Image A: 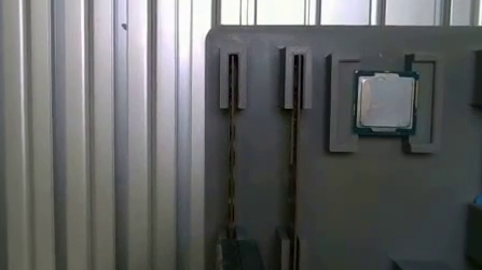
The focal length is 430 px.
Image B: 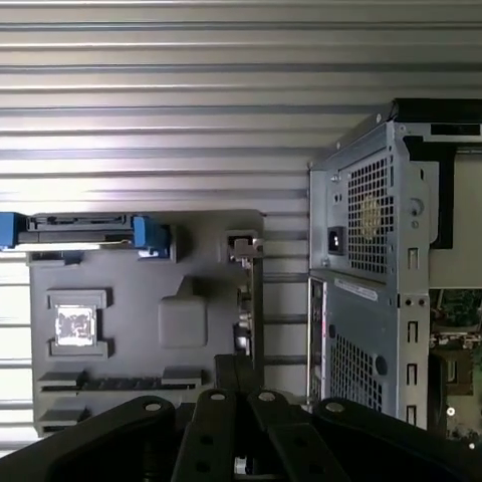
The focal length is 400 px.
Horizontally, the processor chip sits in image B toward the left.
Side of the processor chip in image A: right.
